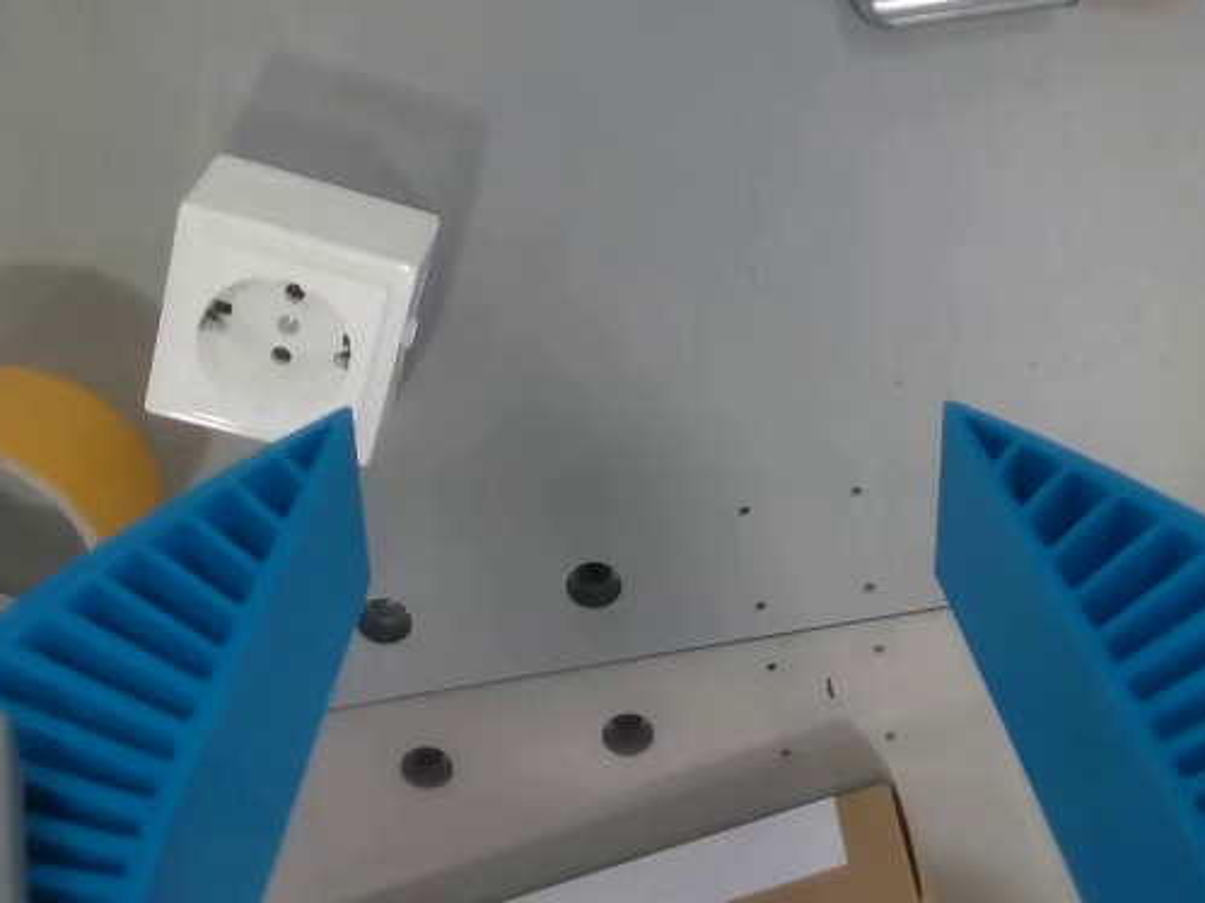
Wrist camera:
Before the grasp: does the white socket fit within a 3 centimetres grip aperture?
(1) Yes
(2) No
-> 2
